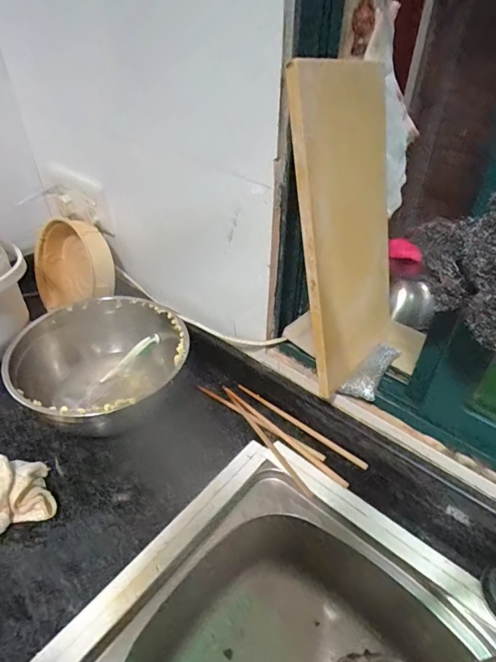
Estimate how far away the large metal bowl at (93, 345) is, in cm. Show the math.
Edge pixels: (3, 383), (188, 332)
Real span ~ 29.8 cm
Apparent span = sqrt((188 - 3)**2 + (383 - 332)**2) = 192 px
Focal length ~ 420 px
Depth = focal length * real span / apparent span = 420 * 29.8 / 192 = 65.2 cm
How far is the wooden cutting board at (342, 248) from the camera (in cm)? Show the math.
Edge pixels: (317, 58), (328, 399)
Real span ~ 43.7 cm
Apparent span = sqrt((328 - 317)**2 + (399 - 58)**2) = 341 px
Depth = focal length * real span / apparent span = 420 * 43.7 / 341 = 53.8 cm
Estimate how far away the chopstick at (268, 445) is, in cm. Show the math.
Edge pixels: (225, 387), (309, 498)
Real span ~ 20.7 cm
Apparent span = sqrt((309 - 225)**2 + (498 - 387)**2) = 139 px
Depth = focal length * real span / apparent span = 420 * 20.7 / 139 = 62.5 cm
